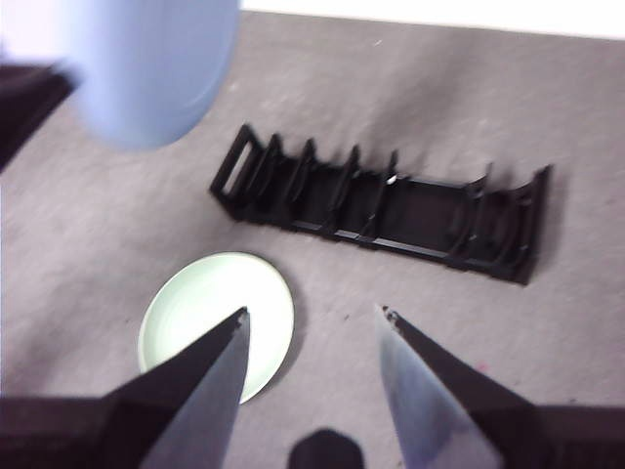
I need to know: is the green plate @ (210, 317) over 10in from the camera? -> yes
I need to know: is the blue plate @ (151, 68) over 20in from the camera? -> no
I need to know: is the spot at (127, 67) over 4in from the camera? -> yes
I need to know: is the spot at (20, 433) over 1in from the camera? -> yes
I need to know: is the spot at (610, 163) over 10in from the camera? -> yes
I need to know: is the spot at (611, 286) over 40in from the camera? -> no
